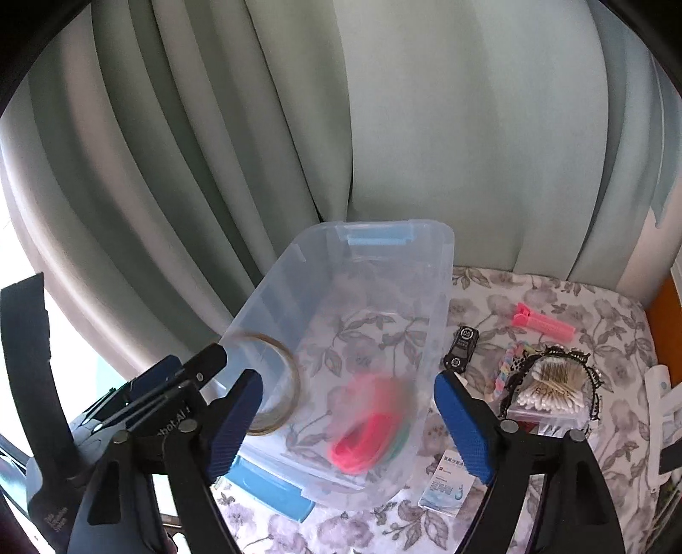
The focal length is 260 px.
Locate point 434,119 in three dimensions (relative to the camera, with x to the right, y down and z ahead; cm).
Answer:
(10.7, -21.2, 24.3)

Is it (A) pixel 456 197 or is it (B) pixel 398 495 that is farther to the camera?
(A) pixel 456 197

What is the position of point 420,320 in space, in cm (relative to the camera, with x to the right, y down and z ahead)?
(11.5, 3.4, 37.7)

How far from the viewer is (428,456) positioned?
25.5cm

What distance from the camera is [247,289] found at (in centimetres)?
36.6

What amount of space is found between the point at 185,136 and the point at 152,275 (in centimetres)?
17.8

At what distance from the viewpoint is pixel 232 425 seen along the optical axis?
76 mm

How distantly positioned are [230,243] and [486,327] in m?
0.397

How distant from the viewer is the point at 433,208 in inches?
13.93

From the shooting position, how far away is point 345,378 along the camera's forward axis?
350mm

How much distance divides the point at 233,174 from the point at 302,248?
142mm

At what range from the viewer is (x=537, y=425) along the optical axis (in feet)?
0.646

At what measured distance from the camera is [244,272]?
0.359 m

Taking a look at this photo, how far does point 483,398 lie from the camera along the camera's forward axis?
282 mm

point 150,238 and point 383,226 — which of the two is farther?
point 383,226

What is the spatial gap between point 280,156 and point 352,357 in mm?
317

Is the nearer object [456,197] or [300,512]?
[300,512]
